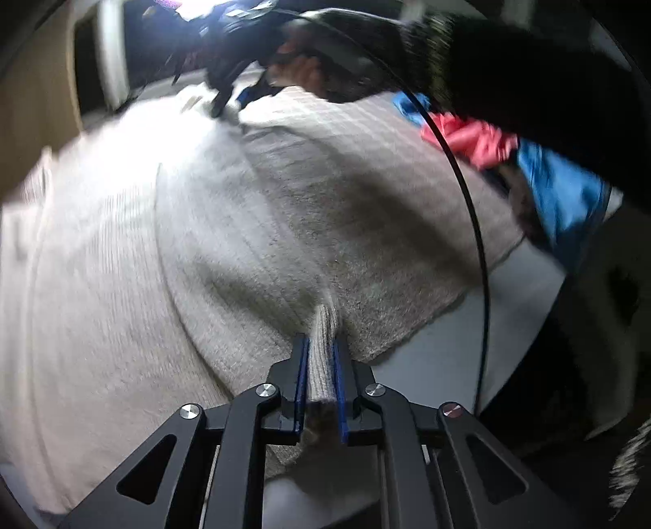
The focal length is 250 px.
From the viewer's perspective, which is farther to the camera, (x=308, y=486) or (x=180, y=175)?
(x=180, y=175)

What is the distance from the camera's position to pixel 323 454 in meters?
0.108

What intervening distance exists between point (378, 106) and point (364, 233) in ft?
1.032

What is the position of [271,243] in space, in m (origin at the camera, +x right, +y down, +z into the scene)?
(-0.035, -0.020, 0.172)

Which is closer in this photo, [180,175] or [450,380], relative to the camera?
[450,380]

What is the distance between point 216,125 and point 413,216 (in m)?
0.254

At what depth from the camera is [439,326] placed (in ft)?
0.515

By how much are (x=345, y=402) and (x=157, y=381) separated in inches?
4.53

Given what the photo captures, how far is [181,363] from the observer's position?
4.81 inches

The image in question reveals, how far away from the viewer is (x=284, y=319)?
0.143 meters

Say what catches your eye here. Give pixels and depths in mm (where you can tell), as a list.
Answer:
- black cable (471, 211)
- sweater (122, 252): 154 mm

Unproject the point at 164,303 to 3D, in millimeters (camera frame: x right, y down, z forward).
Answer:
(-103, 21, 140)

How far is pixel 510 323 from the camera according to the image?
0.163 meters

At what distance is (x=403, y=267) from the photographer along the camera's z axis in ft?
0.586

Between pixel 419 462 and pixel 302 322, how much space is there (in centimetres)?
10.6

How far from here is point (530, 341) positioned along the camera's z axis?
15.6 cm

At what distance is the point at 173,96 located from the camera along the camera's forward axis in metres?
0.335

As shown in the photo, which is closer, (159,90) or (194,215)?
(194,215)
